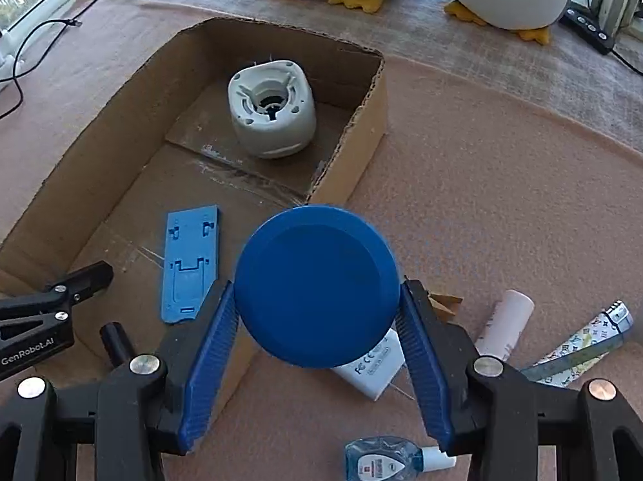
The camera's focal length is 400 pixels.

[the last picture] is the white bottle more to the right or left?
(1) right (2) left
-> (1)
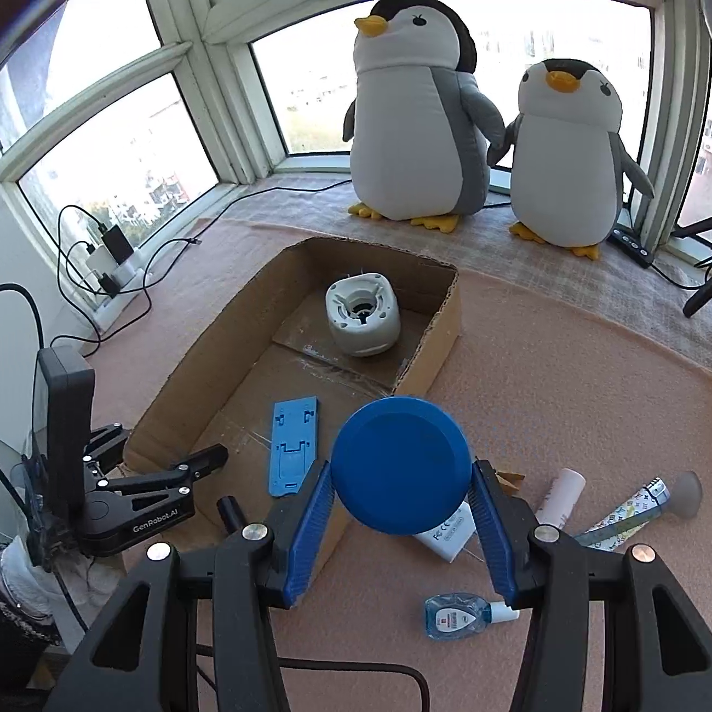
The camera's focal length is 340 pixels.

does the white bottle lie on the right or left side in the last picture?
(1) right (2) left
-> (1)
